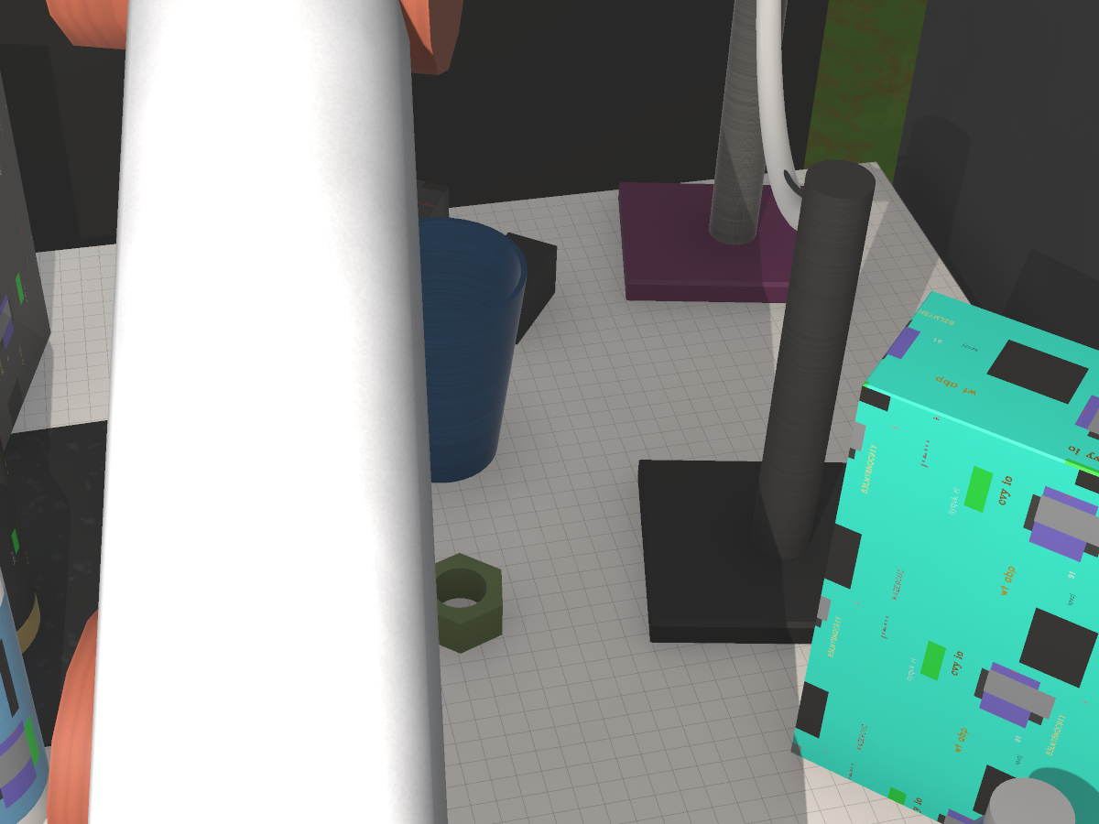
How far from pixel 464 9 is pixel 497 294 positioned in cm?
33.1

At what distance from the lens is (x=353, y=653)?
34.5 cm

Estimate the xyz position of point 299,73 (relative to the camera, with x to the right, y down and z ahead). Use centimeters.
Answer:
(-5.7, -7.7, 40.7)

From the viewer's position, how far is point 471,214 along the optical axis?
3.533 feet

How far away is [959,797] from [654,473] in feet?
0.753

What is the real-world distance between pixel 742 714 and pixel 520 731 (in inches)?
3.90

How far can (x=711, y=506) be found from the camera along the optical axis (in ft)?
2.866

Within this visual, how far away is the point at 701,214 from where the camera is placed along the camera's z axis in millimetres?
1059

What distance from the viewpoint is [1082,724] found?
2.230 ft

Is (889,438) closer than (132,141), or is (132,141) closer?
(132,141)

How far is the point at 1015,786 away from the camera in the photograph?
2.113 ft

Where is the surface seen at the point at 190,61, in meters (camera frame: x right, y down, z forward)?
(-0.082, -0.080, 0.410)

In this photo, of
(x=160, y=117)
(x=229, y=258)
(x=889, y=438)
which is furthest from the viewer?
(x=889, y=438)

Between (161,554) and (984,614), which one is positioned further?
(984,614)

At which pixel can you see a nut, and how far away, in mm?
(473, 587), 836 mm

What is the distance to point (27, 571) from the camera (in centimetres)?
79.9

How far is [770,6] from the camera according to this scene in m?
0.915

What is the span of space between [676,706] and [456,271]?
9.65 inches
